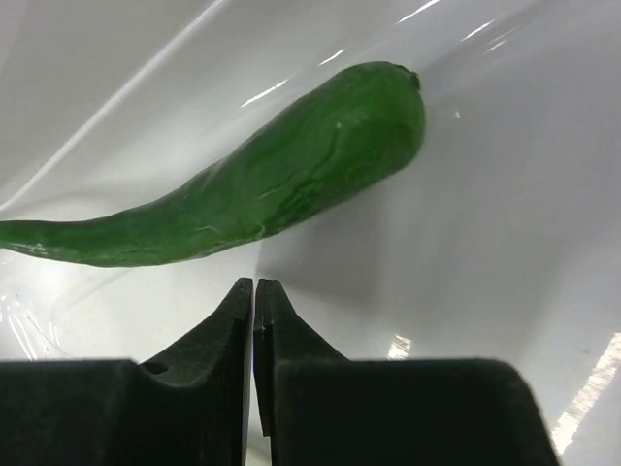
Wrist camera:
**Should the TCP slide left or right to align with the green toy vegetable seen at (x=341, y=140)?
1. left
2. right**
2. right

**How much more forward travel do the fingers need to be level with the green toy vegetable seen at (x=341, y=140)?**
0.6 centimeters.

